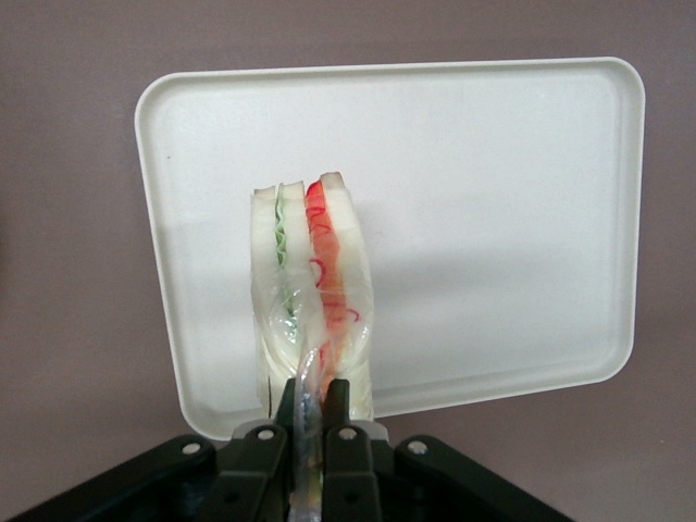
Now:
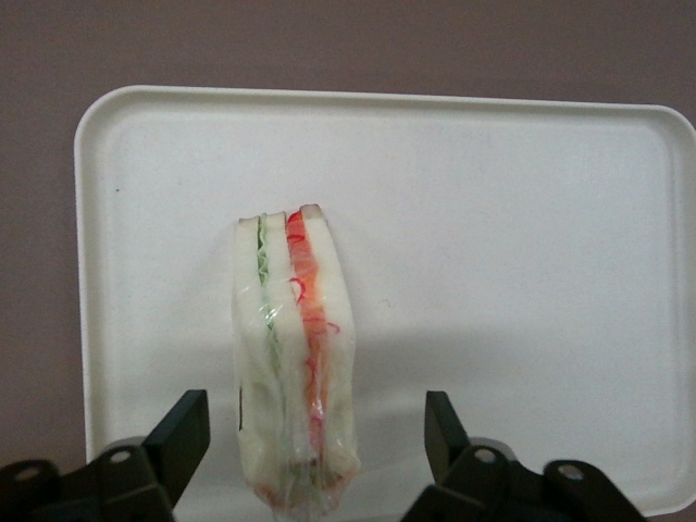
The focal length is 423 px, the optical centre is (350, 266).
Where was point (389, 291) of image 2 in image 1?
[382, 225]
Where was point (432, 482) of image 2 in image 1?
[418, 365]
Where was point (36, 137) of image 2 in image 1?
[103, 119]
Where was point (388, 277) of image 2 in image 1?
[381, 214]
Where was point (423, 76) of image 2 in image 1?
[406, 44]
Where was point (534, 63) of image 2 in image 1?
[502, 24]
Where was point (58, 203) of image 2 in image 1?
[126, 170]
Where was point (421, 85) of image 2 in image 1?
[404, 52]
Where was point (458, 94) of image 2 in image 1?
[435, 57]
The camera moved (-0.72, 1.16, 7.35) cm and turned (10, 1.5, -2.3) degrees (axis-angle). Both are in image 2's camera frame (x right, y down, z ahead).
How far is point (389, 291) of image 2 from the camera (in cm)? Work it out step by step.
Same point in image 1: (382, 225)
Lens distortion: small
Without the rotation = (382, 225) rotated by (-10, -1.5, 2.3) degrees = (371, 300)
Disparity in x = 371 − 389 = -18 px
Pixels from centre = 371 − 350 = 21 px
Depth = (focal length × move right − pixels from centre × move ahead) / disparity = (423 × (-0.72) − 21 × 7.35) / (-18) = (-304.56 − 154.35) / (-18) = -458.91 / (-18) = 25.5 cm
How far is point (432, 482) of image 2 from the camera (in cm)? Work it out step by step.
Same point in image 1: (418, 365)
Lens distortion: small
Without the rotation = (418, 365) rotated by (-10, -1.5, 2.3) degrees = (405, 449)
Disparity in y = 449 − 482 = -33 px
Pixels from centre = 449 − 266 = 183 px
Depth = (focal length × move down − pixels from centre × move ahead) / disparity = (423 × 1.16 − 183 × 7.35) / (-33) = (490.68 − 1345.05) / (-33) = -854.37 / (-33) = 25.9 cm
